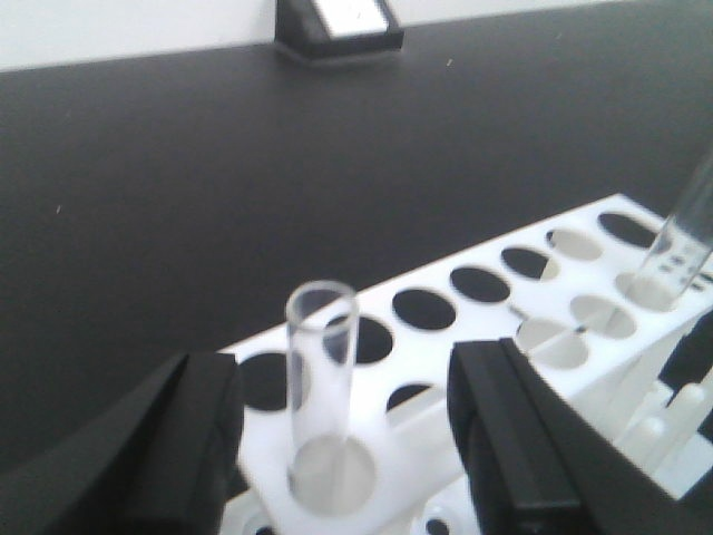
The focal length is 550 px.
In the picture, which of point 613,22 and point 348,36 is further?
point 613,22

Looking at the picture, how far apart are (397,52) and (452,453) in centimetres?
66.5

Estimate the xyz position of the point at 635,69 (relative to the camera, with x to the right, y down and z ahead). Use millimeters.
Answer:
(398, -239, 762)

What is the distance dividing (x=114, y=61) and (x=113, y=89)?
74 mm

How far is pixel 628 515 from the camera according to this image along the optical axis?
6.8 cm

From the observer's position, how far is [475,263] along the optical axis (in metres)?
0.225

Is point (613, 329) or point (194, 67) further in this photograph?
point (194, 67)

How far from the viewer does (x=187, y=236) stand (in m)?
0.386

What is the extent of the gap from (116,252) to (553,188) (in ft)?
1.161

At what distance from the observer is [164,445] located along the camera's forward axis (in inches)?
3.53

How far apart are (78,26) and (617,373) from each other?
604 millimetres

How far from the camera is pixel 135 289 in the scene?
0.339 meters

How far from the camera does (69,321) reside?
314mm

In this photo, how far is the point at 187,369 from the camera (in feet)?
0.365

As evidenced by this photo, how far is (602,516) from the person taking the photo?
0.068 meters

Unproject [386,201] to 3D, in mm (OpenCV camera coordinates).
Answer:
(33, -34, 443)

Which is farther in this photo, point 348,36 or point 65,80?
point 348,36

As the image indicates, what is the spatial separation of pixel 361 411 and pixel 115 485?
0.096 m

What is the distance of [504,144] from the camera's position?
54.3cm

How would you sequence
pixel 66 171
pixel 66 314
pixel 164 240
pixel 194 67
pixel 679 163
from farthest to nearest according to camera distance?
1. pixel 194 67
2. pixel 679 163
3. pixel 66 171
4. pixel 164 240
5. pixel 66 314

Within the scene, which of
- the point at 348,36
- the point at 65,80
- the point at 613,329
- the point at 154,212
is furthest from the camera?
the point at 348,36

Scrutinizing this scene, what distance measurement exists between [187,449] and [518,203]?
409mm

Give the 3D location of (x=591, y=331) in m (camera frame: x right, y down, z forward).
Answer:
(0.093, 0.033, 0.209)
